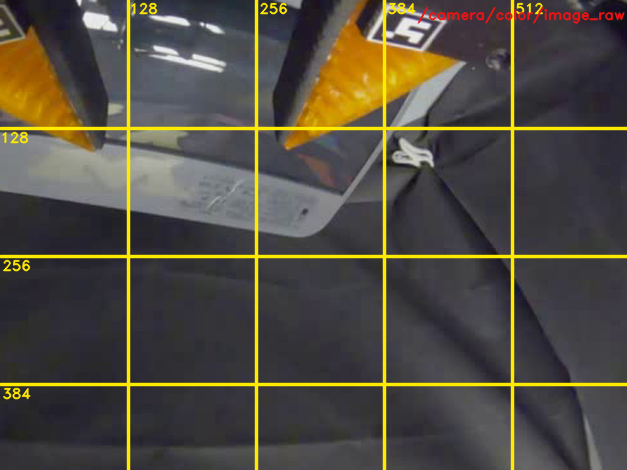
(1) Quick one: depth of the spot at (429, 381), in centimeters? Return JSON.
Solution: {"value_cm": 51.8}
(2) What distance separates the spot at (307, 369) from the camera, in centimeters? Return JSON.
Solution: {"value_cm": 44.3}
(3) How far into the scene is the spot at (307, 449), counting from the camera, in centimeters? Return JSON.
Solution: {"value_cm": 36.6}
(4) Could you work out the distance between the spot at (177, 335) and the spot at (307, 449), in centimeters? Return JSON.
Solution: {"value_cm": 19.3}
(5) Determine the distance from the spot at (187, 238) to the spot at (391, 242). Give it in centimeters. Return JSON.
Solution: {"value_cm": 36.9}
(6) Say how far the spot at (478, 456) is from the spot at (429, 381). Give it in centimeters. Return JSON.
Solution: {"value_cm": 14.3}
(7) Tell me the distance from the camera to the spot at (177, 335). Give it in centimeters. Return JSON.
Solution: {"value_cm": 40.2}
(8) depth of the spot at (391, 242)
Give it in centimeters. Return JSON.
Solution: {"value_cm": 72.9}
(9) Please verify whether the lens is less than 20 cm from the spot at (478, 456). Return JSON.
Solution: {"value": false}
